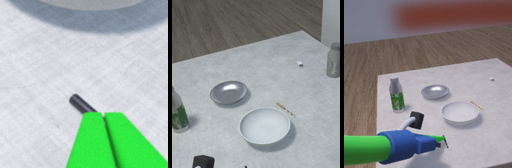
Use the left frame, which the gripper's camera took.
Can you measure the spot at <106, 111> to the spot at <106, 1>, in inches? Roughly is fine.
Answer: 2
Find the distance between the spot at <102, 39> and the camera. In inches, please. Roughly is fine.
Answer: 7
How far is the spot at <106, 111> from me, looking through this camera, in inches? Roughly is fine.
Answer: 5
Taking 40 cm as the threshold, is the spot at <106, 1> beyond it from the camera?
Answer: No.
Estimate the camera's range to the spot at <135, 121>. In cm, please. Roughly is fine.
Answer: 14
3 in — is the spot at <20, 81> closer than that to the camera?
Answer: No.
